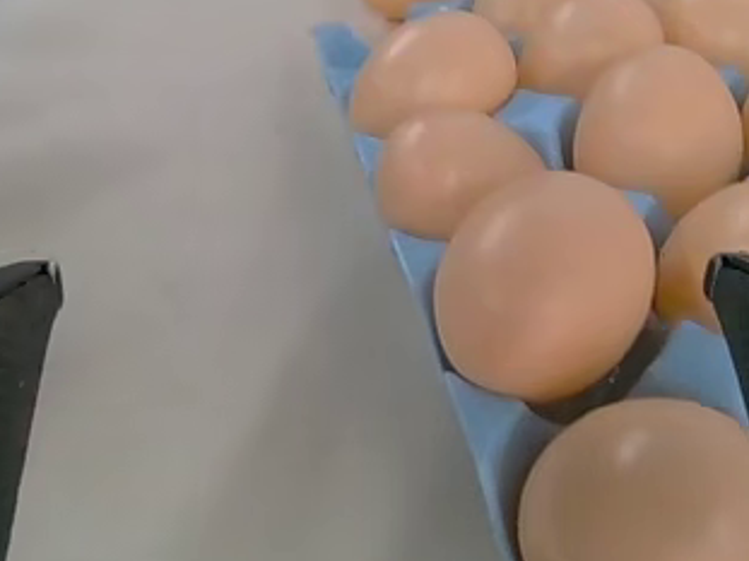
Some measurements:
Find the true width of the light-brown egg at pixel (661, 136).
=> 0.041 m
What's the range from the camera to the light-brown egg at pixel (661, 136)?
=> 0.229 m
